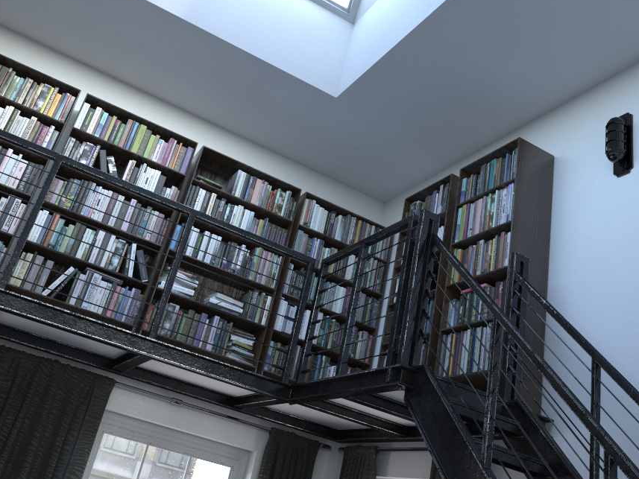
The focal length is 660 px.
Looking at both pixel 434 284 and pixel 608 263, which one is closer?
pixel 608 263

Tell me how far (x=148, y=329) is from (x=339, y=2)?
2750 mm

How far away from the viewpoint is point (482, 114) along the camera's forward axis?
4515 mm

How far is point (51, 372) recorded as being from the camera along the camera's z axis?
165 inches

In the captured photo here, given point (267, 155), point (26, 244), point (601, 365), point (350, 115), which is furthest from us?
point (267, 155)

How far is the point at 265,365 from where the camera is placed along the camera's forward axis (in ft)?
15.4

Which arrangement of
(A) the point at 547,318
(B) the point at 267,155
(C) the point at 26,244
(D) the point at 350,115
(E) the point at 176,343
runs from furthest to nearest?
(B) the point at 267,155, (D) the point at 350,115, (E) the point at 176,343, (C) the point at 26,244, (A) the point at 547,318

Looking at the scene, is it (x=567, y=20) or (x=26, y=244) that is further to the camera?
(x=26, y=244)

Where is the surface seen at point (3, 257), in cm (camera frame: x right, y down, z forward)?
(-195, 11, 404)

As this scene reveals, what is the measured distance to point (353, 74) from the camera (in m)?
4.54

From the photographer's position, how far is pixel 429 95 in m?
4.45

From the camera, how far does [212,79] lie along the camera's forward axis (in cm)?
478

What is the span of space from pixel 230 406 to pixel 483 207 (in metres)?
2.22

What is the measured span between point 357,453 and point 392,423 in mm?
541

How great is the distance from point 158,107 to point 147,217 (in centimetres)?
105

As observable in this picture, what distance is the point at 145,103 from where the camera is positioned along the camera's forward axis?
16.7 ft

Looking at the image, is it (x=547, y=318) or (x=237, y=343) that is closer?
(x=547, y=318)

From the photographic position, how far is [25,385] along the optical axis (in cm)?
409

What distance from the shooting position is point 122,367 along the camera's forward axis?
425 centimetres

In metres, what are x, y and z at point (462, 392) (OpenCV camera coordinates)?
(0.67, 0.72, 3.16)

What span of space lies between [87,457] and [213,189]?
6.49 feet

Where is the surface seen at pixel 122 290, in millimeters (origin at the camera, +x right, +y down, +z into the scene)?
(-1300, 339, 4364)

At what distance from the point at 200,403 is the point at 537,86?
3103mm
